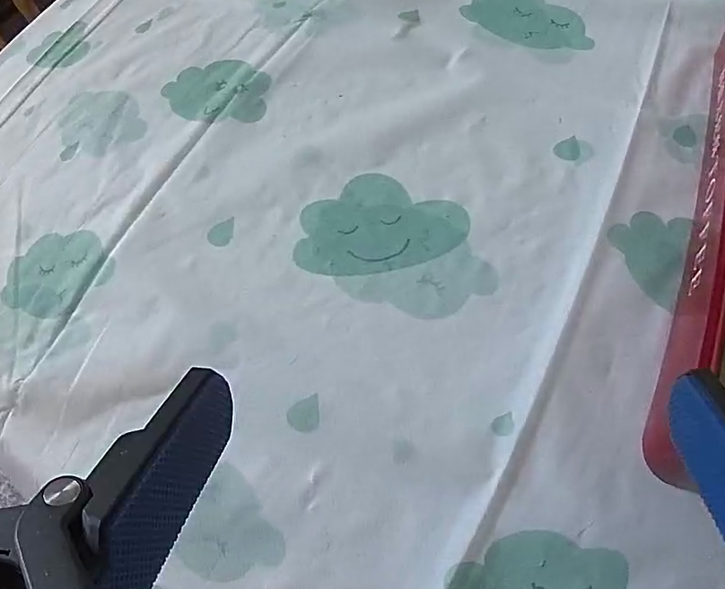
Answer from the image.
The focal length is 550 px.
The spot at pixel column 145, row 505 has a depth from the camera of 0.082m.
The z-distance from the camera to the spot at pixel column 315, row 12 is 0.275m.
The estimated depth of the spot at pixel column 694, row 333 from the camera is 0.141m.
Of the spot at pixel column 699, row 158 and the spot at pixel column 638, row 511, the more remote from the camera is the spot at pixel column 699, row 158.
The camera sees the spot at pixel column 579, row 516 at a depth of 0.157m.
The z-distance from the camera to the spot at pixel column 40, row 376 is 0.206m.
